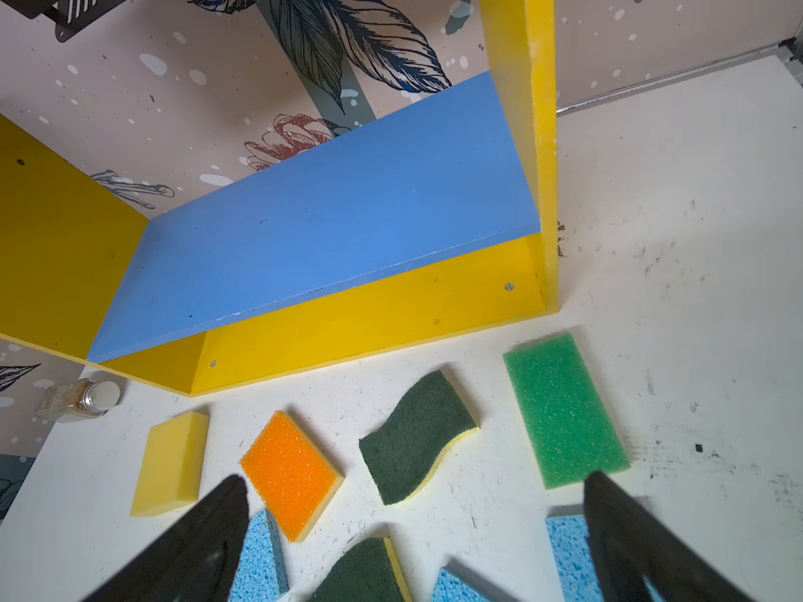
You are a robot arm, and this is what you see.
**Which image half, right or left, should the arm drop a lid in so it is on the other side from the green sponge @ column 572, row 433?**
left

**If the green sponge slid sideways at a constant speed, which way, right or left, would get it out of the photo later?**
left

